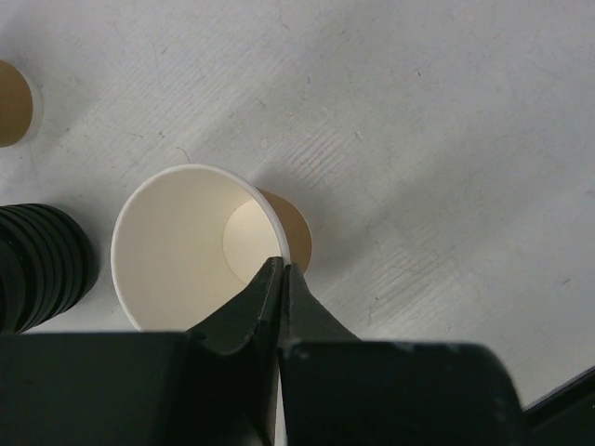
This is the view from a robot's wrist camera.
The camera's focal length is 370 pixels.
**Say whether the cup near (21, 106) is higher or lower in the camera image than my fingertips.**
Higher.

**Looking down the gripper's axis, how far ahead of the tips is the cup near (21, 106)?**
15.3 centimeters.

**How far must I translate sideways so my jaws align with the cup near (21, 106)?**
19.9 centimeters to the left.

